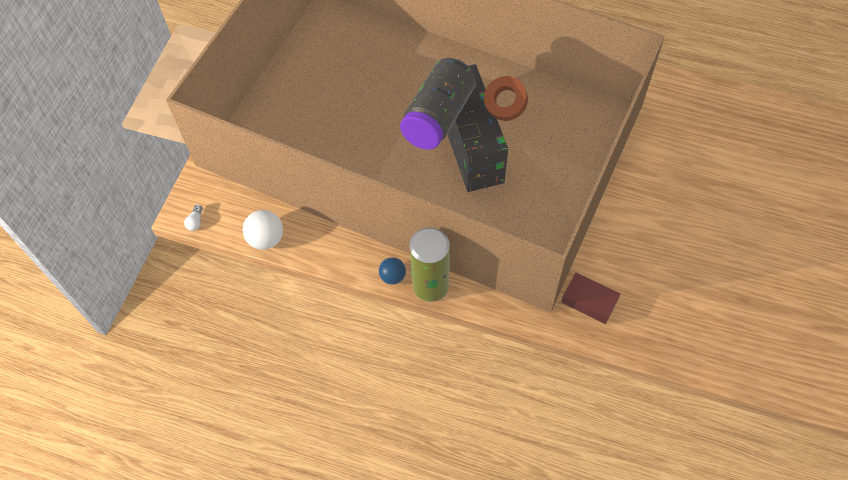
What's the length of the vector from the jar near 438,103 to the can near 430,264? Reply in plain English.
Taking depth into account, the jar near 438,103 and the can near 430,264 are 0.8 ft apart.
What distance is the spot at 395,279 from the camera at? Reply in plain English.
The distance from the camera to the spot at 395,279 comes out to 4.2 ft.
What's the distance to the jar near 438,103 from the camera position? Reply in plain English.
The distance between the lens and the jar near 438,103 is 4.1 ft.
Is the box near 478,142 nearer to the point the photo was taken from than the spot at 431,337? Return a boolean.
true
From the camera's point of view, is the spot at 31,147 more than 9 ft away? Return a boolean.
false
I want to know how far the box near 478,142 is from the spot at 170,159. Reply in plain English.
A string stretched from the box near 478,142 to the spot at 170,159 would measure 3.3 ft.
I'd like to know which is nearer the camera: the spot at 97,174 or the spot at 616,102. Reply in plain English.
Comparing the spot at 97,174 with the spot at 616,102, the nearer to the camera is the spot at 616,102.
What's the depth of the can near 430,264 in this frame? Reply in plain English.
The camera depth at the can near 430,264 is 3.9 ft.
